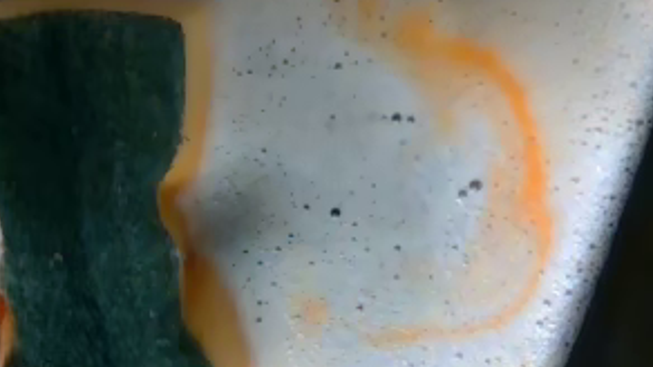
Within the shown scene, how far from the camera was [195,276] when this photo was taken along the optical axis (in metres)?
0.17

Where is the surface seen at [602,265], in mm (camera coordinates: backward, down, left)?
(-184, 20, -68)

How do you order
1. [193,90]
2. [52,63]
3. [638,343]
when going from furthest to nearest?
[638,343] > [193,90] > [52,63]

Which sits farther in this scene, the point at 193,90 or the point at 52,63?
the point at 193,90

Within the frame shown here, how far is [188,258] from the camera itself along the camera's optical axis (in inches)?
6.61

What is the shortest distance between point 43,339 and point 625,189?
13.6cm

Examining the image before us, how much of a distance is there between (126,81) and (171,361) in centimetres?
5.4

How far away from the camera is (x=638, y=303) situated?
18.7 centimetres

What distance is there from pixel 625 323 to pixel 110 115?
5.46 inches

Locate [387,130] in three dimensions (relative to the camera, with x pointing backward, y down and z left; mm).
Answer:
(-166, -12, -14)

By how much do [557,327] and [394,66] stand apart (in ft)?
0.26

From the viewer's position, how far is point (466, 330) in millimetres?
184

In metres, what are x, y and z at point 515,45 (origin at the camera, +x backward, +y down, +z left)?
(-0.165, -0.031, -0.042)

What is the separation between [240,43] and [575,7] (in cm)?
7.5

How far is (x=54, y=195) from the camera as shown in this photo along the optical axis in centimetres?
12.6

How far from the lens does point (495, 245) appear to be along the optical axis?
0.18 meters

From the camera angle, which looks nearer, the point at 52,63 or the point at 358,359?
the point at 52,63

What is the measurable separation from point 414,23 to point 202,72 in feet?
0.15

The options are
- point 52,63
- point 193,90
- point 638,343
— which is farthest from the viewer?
point 638,343

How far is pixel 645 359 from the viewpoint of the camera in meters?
0.19

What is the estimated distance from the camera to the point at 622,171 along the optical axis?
178 millimetres

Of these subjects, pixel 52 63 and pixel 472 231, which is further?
pixel 472 231

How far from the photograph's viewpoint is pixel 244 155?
0.16 m
